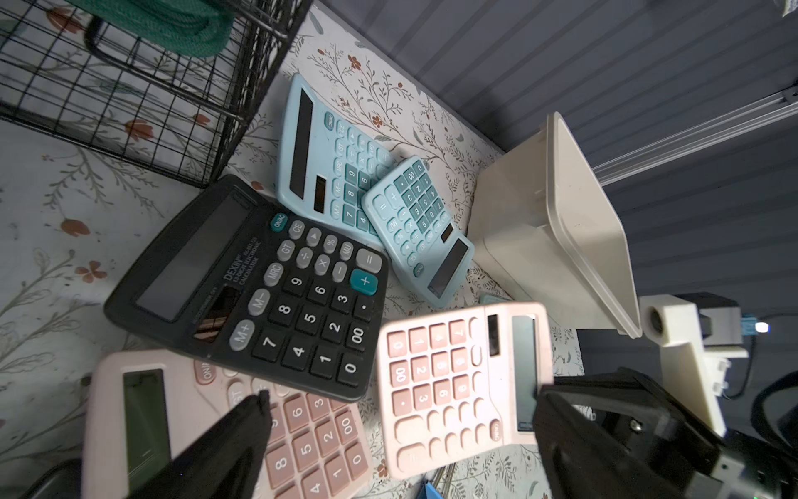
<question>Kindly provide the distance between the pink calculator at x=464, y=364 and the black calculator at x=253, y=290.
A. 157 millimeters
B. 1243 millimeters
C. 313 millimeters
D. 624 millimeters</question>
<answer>A.</answer>
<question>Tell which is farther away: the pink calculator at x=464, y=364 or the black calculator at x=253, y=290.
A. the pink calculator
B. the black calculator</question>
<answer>A.</answer>
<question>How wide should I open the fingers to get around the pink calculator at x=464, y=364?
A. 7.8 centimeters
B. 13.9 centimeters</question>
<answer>B.</answer>
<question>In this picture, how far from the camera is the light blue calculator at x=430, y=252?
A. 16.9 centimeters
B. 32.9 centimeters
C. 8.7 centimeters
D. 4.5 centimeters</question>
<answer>B.</answer>
